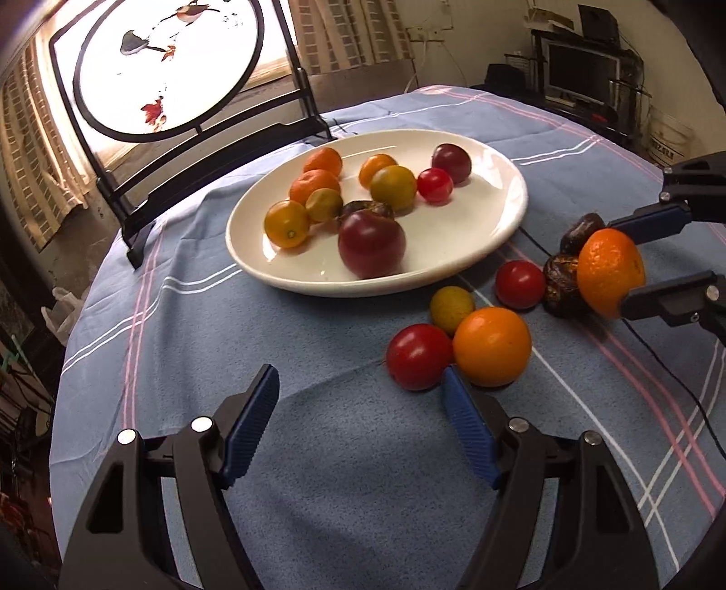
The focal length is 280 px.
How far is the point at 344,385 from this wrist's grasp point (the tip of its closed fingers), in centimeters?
1.5

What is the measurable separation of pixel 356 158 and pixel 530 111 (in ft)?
1.286

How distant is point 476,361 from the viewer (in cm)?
10.7

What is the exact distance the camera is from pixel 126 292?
0.256 metres

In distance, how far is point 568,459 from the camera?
2.16 inches

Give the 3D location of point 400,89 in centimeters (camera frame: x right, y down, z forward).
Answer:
(17.8, -89.2, 93.7)

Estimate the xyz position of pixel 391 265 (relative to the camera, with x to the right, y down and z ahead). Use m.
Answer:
(0.018, -0.019, 0.156)

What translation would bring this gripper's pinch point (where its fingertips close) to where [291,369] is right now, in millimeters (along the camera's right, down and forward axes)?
(-38, 5, 21)

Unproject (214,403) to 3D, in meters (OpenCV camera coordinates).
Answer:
(-0.087, 0.063, 0.143)

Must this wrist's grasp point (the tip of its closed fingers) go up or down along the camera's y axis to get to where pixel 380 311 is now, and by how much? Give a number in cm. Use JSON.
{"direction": "up", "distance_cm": 2.7}

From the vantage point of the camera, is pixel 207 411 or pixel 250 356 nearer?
pixel 207 411

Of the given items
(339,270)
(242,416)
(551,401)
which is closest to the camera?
(242,416)

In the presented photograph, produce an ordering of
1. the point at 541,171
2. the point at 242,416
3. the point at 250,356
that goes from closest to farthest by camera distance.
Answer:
the point at 242,416
the point at 250,356
the point at 541,171

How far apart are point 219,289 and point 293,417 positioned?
0.139 meters

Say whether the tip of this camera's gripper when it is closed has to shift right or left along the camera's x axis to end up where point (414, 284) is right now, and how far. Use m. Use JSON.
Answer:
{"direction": "right", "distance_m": 0.029}

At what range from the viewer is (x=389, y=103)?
532 millimetres

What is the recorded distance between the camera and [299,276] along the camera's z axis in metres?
0.188

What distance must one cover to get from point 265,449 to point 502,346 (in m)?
0.123

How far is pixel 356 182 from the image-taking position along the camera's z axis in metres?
0.271

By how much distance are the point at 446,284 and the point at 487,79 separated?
1.313m

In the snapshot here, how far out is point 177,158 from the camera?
81.1cm

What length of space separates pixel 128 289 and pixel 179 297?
13.8 cm

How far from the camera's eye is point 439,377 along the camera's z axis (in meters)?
0.120

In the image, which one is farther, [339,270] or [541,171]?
[541,171]

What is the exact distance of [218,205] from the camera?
33.2 cm

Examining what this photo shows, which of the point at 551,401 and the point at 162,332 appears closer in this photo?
the point at 551,401
